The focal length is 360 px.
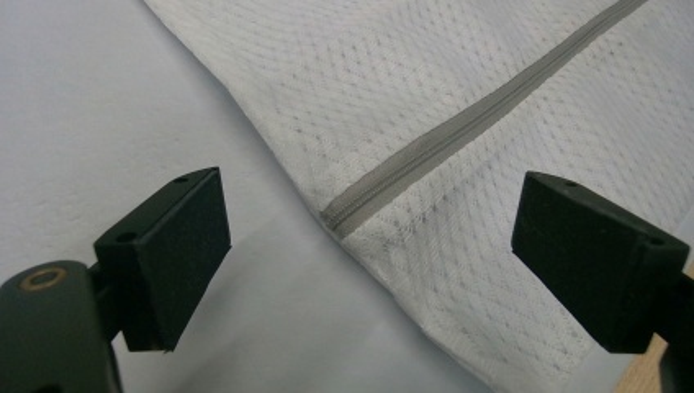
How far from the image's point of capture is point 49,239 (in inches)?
4.32

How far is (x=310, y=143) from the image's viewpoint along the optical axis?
139 millimetres

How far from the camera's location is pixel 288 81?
5.93 inches

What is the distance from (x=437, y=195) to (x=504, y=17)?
0.122 metres

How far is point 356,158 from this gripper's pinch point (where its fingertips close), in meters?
0.034

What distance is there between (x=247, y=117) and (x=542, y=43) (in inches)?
6.43

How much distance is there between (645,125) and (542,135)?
0.201 feet

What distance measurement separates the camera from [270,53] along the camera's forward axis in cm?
15.4

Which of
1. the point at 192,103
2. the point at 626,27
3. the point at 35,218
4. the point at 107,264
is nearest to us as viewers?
the point at 107,264

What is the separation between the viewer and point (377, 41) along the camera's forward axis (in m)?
0.166

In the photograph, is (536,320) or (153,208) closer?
(153,208)

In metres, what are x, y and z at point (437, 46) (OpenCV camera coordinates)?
(0.045, -0.074, 0.174)

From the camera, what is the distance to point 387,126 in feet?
0.491

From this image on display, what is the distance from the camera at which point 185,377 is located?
100 mm

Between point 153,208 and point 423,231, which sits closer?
point 153,208

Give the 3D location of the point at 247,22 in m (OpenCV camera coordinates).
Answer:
(-0.044, -0.078, 0.157)

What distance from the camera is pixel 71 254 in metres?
0.109

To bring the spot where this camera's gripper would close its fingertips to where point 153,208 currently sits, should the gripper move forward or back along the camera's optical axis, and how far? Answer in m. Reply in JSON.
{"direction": "back", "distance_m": 0.035}

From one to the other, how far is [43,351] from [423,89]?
0.154 meters

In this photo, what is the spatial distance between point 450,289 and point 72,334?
10.8 centimetres

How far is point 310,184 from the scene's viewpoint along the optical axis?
133mm

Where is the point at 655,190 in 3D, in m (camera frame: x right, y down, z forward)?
(0.142, -0.003, 0.162)

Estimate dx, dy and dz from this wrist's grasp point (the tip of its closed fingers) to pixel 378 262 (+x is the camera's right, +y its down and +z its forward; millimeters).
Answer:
(6, 27, 15)

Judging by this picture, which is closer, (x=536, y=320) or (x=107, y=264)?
(x=107, y=264)

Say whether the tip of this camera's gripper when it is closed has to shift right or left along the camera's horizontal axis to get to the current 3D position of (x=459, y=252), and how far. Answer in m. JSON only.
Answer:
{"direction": "right", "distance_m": 0.037}

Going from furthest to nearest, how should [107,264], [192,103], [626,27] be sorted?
[626,27]
[192,103]
[107,264]

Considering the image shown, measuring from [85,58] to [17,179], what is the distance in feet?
0.184
